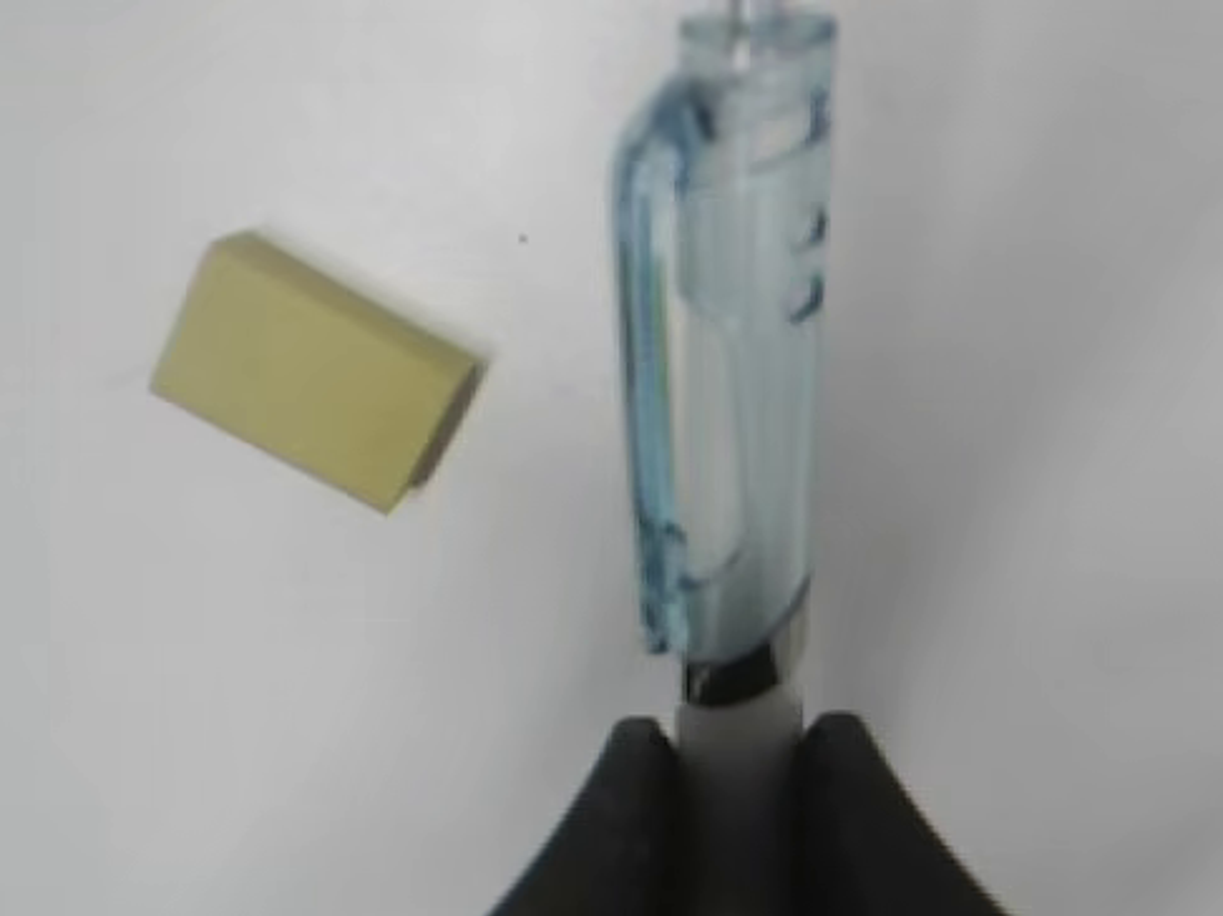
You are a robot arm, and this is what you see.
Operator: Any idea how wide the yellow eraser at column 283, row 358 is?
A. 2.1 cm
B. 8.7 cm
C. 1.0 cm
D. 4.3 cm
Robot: A.
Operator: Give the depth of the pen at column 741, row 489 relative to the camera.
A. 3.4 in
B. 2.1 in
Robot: A.
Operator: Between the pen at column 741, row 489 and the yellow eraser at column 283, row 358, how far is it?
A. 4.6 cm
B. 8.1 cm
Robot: B.
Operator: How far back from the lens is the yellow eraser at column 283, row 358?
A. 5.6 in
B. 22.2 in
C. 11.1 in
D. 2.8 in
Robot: A.
